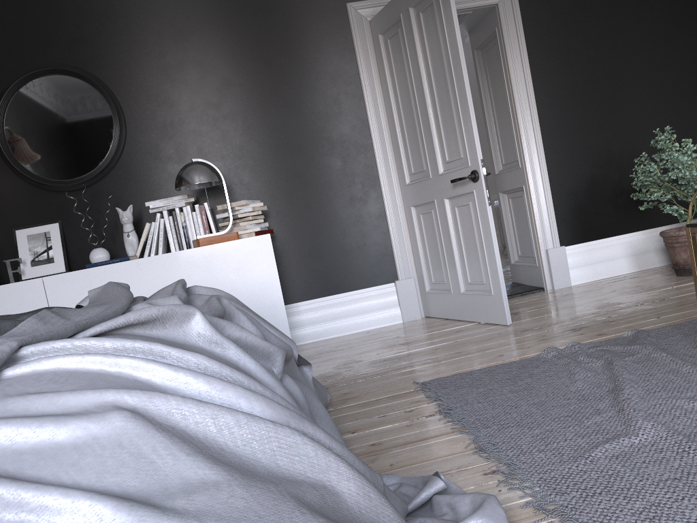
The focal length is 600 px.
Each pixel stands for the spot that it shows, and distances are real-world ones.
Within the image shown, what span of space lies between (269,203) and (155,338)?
3.26m

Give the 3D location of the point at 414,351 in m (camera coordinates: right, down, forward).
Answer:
(0.41, 0.48, 3.72)

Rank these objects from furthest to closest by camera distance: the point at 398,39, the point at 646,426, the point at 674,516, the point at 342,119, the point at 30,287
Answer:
1. the point at 342,119
2. the point at 398,39
3. the point at 30,287
4. the point at 646,426
5. the point at 674,516

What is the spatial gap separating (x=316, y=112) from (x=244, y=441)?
158 inches

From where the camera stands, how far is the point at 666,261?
16.8ft

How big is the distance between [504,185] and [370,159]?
4.62ft

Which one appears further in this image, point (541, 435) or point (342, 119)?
point (342, 119)

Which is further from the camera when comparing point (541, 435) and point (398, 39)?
point (398, 39)

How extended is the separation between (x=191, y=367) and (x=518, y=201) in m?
4.56

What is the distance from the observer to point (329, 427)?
6.88 ft

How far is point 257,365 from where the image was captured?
5.38 ft

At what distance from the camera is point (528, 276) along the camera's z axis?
5.33 m

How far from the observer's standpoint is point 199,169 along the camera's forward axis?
3.94 metres

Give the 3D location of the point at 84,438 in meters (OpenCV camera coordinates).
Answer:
(-0.38, 0.24, 0.86)

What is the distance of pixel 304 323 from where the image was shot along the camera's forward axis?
473 centimetres

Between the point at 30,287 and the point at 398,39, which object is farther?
the point at 398,39

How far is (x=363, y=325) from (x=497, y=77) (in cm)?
245

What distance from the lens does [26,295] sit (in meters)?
3.84

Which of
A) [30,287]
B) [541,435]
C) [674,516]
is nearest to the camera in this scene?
[674,516]

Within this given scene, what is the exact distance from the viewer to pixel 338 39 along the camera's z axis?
15.4 feet

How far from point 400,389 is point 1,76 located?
3.71 m

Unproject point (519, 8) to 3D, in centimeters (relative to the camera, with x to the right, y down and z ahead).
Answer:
(137, -213, 486)

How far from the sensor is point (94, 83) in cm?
441
